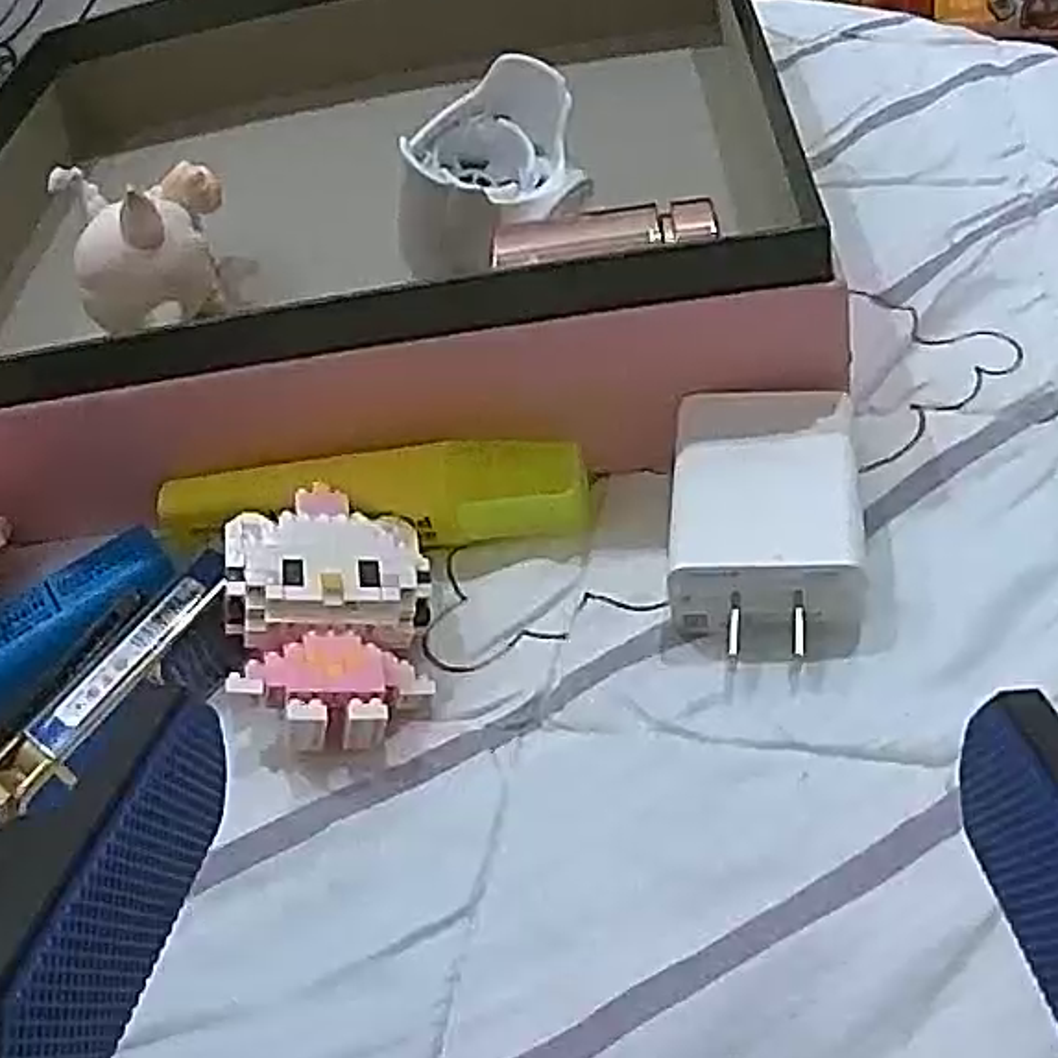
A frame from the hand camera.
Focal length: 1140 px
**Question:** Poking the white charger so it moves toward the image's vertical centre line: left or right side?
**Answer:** right

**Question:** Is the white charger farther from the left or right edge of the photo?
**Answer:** left

